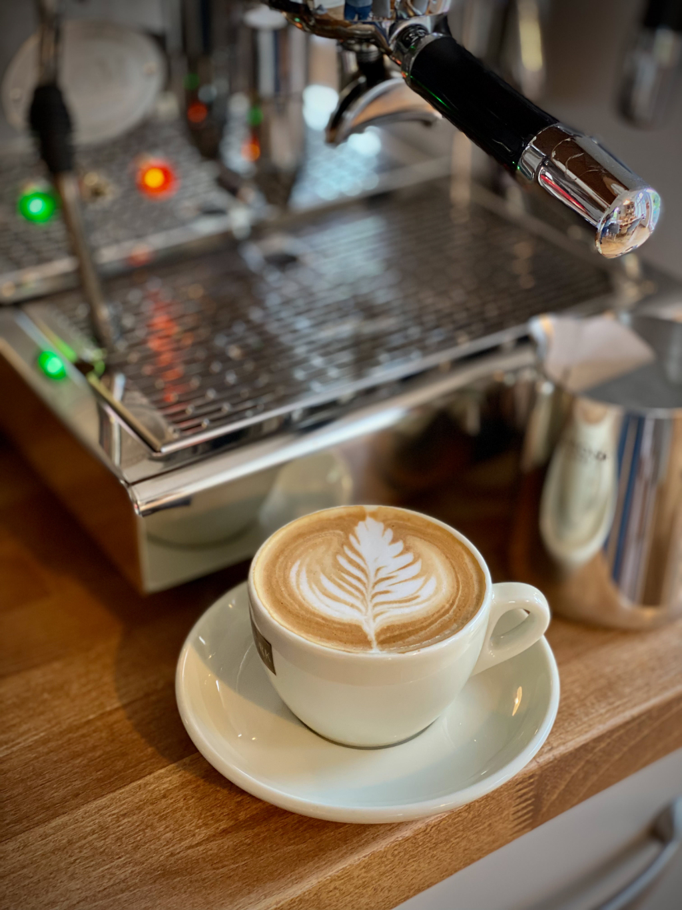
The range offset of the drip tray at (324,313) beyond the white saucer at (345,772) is 18.3 centimeters.
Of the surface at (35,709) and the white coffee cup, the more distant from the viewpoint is the surface at (35,709).
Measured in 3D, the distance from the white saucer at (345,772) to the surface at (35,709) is 14.6 centimeters.
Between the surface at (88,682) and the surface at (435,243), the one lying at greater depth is the surface at (435,243).
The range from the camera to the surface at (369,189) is 86.7 centimeters.
